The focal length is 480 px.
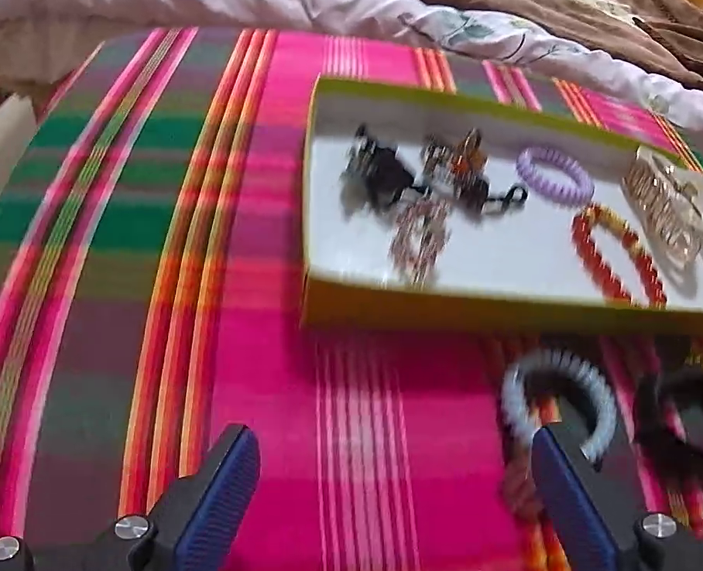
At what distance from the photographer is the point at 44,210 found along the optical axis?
0.20 m

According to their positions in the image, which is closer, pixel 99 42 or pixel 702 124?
pixel 99 42

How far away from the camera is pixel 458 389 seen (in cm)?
18.4

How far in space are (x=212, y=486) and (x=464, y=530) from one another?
0.10 m

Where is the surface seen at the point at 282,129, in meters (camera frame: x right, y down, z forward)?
(-0.042, -0.092, 0.269)

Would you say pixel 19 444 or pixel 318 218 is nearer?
pixel 19 444

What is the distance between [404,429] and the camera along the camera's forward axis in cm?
17.0

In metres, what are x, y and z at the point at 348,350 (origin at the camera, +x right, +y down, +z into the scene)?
(-0.001, 0.026, 0.187)

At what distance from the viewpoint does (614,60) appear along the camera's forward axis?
660 mm

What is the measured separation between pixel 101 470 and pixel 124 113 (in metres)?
0.21

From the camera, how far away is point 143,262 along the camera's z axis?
0.20 m

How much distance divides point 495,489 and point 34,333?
193 millimetres

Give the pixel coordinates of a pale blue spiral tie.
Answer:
(560, 394)

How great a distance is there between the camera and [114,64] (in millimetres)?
295

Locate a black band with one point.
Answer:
[684,421]

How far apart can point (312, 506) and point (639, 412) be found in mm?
152

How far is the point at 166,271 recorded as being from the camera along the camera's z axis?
0.20 metres

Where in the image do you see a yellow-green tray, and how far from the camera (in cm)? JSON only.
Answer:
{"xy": [482, 309], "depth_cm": 18.0}

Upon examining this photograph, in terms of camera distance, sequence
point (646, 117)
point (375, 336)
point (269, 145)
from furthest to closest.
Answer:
point (646, 117)
point (269, 145)
point (375, 336)

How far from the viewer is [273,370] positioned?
0.580 ft
